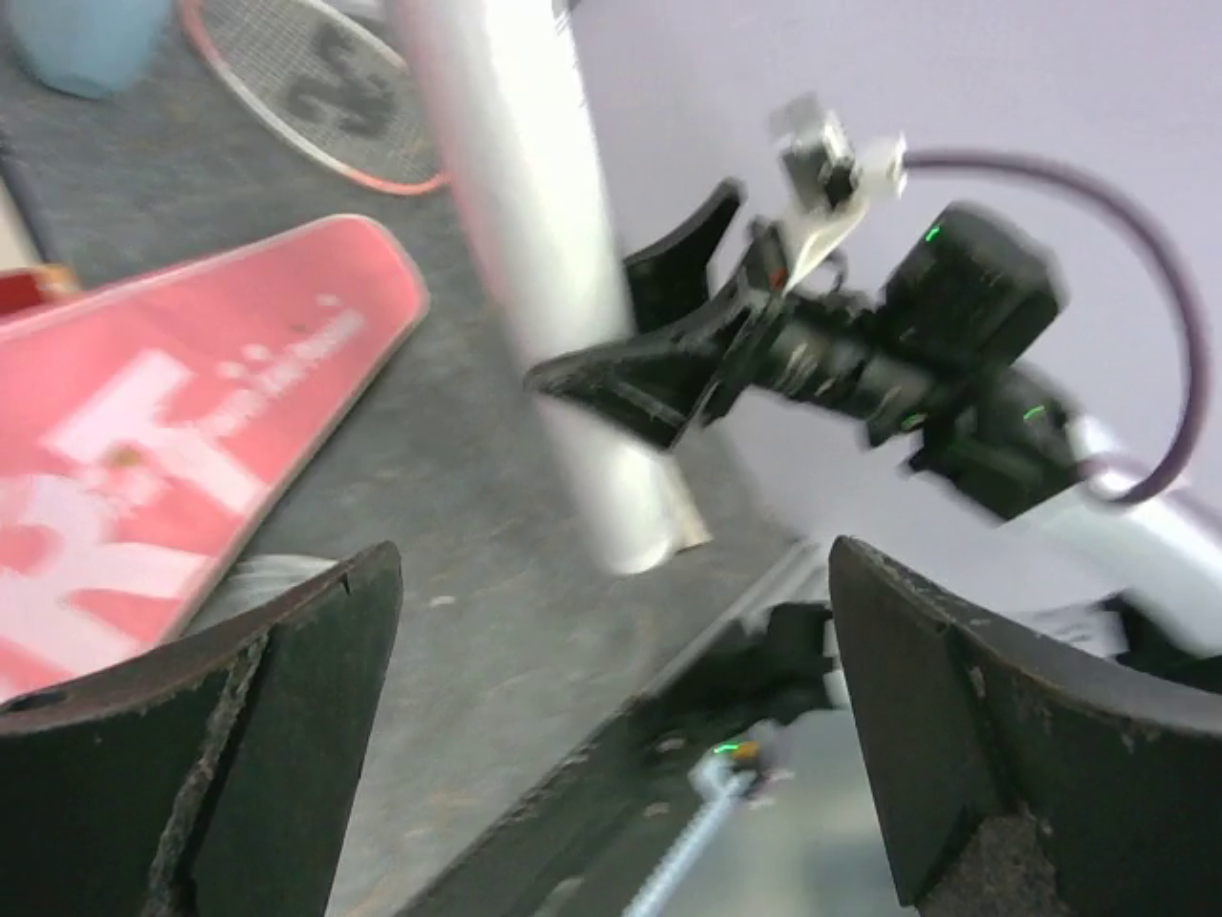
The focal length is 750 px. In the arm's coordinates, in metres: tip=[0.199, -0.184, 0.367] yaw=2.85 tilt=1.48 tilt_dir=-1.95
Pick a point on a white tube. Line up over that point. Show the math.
White tube: pixel (493, 62)
Spot straight below the gripper: (148, 785)
Error right in the picture ~ -0.019 m (as if seen from straight overhead; perspective puts the point's pixel right of the landing spot)
Error up in the picture ~ 0.223 m
Picture right, in the arm's axes = (cos(yaw), sin(yaw)) = (cos(2.85), sin(2.85)) = (-0.958, 0.287)
Picture up, in the arm's axes = (-sin(yaw), cos(yaw)) = (-0.287, -0.958)
Move = error right * picture right + error up * picture up = -0.019 * (-0.958, 0.287) + 0.223 * (-0.287, -0.958) = (-0.046, -0.219) m
Target = tip + move = (0.199, -0.184) + (-0.046, -0.219) = (0.153, -0.403) m
Length of the move = sqrt((-0.046)**2 + (-0.219)**2) = 0.224 m
Lined up before the move (within 0.02 m)? 0.224 >= 0.02, so no
